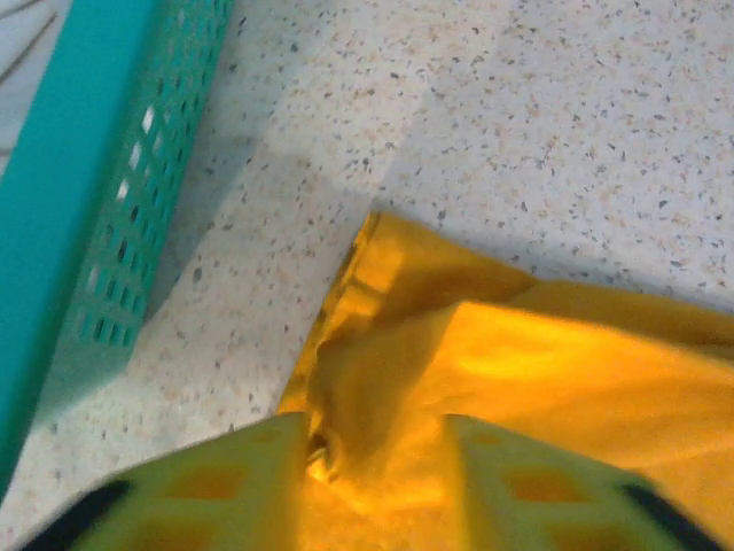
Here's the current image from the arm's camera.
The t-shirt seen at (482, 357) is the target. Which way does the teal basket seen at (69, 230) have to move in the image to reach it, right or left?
right
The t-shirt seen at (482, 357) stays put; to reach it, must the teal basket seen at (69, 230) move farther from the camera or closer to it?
farther
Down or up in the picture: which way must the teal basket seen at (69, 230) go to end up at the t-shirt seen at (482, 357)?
down
